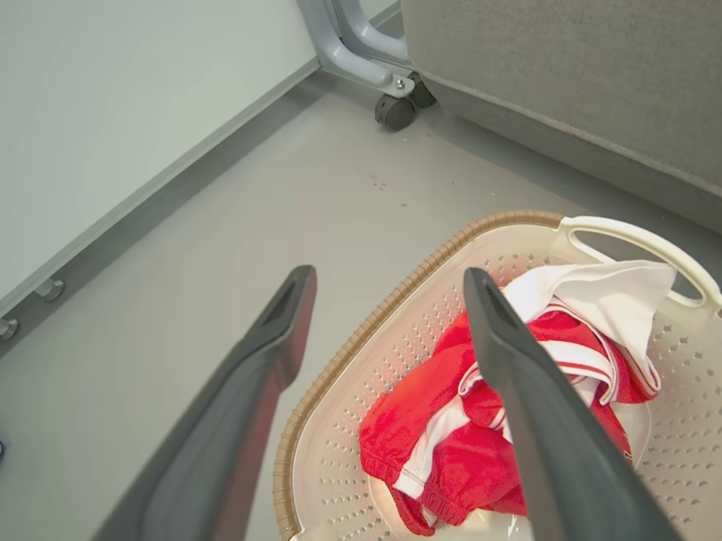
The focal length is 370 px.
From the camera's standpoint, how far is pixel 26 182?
0.464 meters

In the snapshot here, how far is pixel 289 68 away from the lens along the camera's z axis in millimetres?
617

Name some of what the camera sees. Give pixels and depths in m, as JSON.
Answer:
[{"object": "clothing", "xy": [453, 444], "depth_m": 0.299}]

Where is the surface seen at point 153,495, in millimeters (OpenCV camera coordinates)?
(-30, 32, 54)

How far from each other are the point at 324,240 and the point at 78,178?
0.343 meters

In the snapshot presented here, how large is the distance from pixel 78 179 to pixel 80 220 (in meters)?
0.063

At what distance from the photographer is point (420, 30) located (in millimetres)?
429

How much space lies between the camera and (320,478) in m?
0.267

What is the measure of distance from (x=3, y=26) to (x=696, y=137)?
26.77 inches

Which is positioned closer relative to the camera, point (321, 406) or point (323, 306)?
point (321, 406)

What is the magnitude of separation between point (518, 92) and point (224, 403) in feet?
1.405

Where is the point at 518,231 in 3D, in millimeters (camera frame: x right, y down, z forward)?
(129, -33, 295)

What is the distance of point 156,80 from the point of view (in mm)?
500

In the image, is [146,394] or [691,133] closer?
[691,133]

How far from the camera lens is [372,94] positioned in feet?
2.177

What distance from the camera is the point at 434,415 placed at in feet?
1.018

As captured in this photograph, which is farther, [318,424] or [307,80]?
[307,80]

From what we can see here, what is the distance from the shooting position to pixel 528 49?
0.337 m
